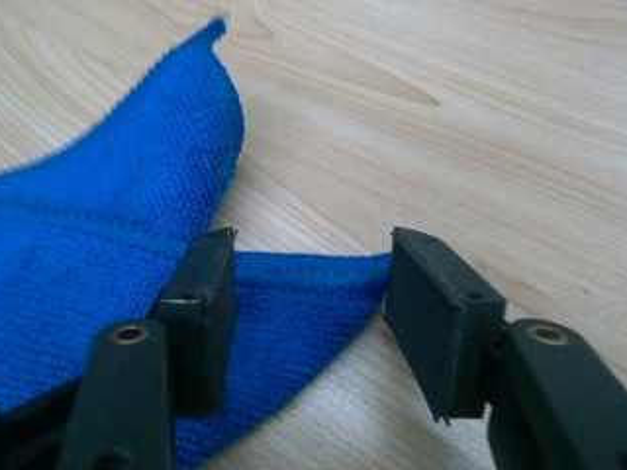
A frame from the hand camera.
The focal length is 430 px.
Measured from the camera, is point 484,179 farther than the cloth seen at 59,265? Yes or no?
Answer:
yes
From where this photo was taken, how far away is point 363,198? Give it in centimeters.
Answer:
around 13.5 centimeters
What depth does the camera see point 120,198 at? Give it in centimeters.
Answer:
around 11.0 centimeters
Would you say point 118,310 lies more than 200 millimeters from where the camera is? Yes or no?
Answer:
no
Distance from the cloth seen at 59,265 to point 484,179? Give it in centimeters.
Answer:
around 12.5 centimeters
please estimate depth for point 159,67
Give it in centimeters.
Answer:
around 12.2 centimeters
